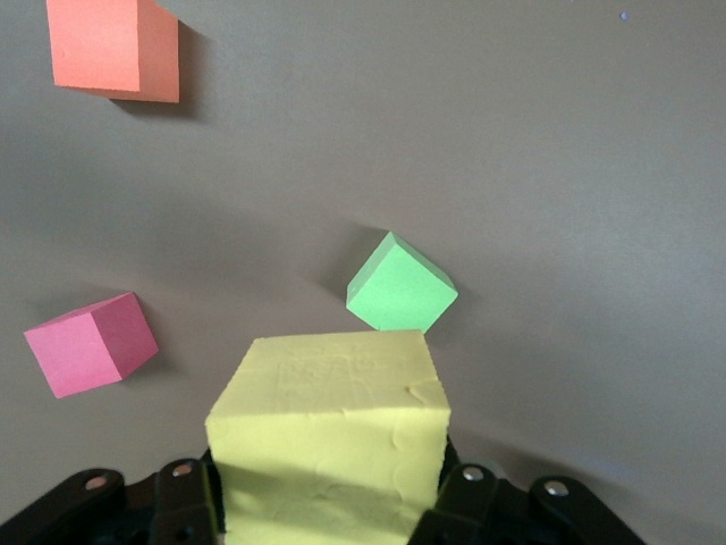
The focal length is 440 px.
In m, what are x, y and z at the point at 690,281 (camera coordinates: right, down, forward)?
(0.275, 0.003, 0.370)

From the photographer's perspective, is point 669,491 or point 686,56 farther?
point 669,491

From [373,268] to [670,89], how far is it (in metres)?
0.267

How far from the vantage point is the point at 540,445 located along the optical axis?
1.349 ft

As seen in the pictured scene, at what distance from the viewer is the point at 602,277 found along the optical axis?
1.219 ft

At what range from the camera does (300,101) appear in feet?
1.135

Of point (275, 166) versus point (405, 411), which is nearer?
point (405, 411)

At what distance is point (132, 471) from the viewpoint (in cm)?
43.4

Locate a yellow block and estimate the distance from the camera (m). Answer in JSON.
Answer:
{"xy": [329, 432], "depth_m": 0.112}

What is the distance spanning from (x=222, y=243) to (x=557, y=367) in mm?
314

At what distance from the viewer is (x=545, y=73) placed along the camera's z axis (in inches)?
13.18

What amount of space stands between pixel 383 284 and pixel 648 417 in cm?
28.9

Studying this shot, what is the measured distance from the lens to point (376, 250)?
367mm

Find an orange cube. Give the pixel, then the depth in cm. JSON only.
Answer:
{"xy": [115, 45], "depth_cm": 28.7}

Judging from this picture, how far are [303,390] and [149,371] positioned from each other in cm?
34.5

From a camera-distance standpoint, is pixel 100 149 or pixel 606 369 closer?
pixel 100 149

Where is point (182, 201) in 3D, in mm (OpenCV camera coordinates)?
(-155, -64, 368)

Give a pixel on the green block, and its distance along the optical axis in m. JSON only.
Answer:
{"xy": [401, 284], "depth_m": 0.317}

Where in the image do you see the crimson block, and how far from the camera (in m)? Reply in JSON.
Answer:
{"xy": [91, 358], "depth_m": 0.340}

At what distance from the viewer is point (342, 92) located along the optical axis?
343mm

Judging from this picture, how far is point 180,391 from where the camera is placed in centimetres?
41.1
